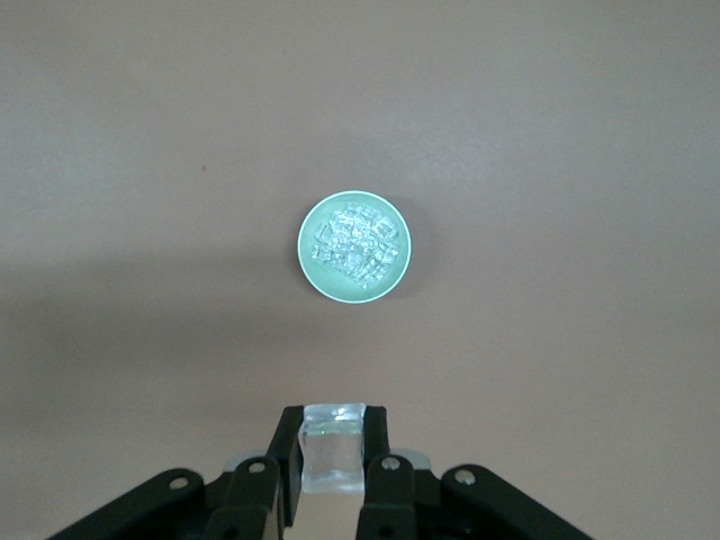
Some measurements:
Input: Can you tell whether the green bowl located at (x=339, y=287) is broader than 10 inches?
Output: no
